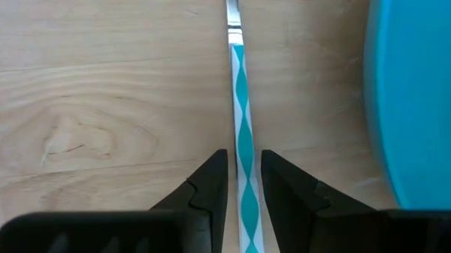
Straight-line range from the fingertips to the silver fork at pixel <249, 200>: 1.8 cm.
